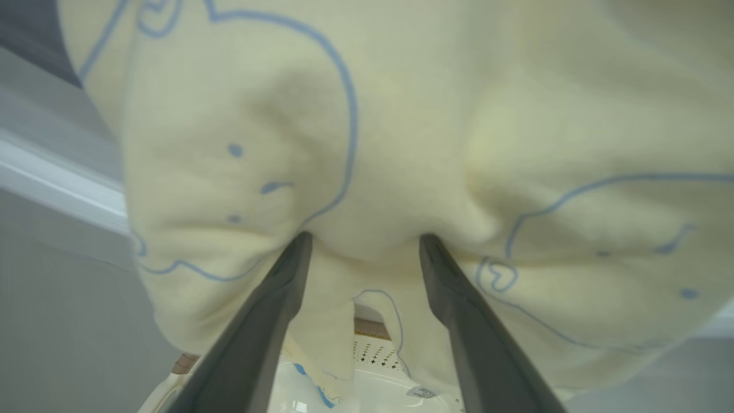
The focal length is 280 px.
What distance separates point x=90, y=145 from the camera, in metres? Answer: 0.107 m
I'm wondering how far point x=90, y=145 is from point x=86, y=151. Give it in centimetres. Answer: 0.4 cm
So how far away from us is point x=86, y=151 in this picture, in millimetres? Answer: 108 mm
